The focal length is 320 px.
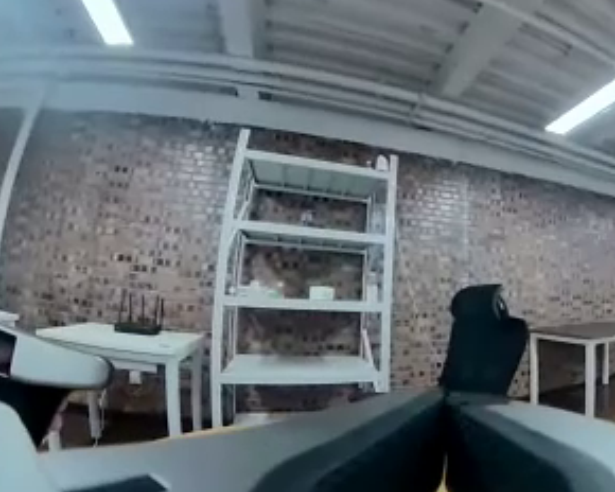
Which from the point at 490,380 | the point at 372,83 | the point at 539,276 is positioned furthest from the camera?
the point at 539,276

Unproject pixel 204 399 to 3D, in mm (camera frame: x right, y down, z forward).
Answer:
(-798, 1090, 2386)

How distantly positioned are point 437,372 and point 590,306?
195.8 centimetres

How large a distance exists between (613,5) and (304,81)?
89.19 inches

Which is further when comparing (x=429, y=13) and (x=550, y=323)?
(x=550, y=323)

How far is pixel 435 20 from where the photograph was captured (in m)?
1.832

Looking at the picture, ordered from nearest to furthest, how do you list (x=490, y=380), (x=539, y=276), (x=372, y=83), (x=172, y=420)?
(x=490, y=380)
(x=172, y=420)
(x=372, y=83)
(x=539, y=276)

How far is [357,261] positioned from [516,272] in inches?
59.65

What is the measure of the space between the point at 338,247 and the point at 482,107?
197.2 cm

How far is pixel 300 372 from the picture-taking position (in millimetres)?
1939

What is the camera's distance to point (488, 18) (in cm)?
151.2

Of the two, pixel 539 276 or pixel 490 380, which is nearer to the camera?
pixel 490 380

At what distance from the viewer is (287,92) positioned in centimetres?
246.4

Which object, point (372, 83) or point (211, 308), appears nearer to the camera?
point (372, 83)

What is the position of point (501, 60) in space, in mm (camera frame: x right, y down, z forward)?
(1403, -1505, 1984)

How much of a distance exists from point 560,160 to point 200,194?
136.33 inches

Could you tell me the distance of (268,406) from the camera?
7.630 ft

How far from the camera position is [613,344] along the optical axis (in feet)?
7.901

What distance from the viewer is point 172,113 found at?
2.735 m

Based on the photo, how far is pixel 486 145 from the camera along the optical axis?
2.705 m

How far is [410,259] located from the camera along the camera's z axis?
2.550m

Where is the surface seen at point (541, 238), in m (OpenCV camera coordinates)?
(2.275, -0.060, 2.608)

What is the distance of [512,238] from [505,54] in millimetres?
1686
